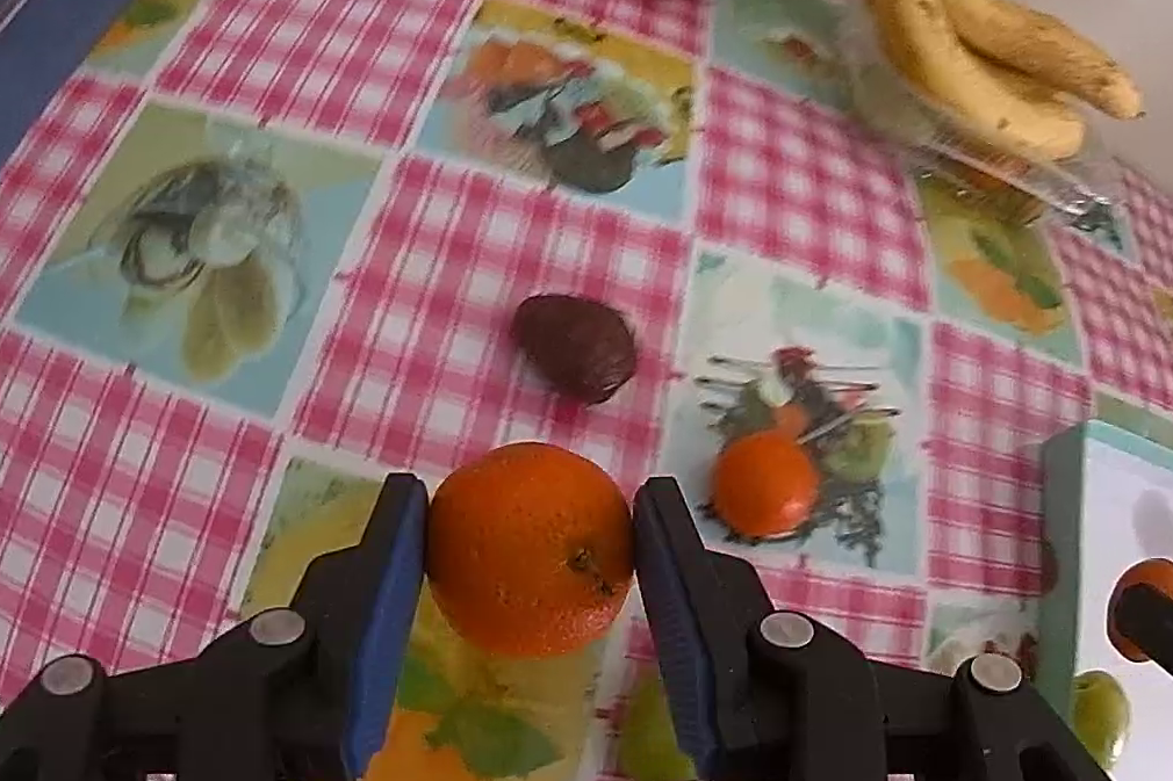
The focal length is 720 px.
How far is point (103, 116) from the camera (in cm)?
27.1
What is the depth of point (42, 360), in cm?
21.7
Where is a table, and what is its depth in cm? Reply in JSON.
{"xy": [232, 46], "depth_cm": 29.9}
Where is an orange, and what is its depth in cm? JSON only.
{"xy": [531, 548], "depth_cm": 10.9}
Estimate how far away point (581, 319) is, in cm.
23.7
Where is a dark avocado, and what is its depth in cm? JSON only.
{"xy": [575, 348], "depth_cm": 23.2}
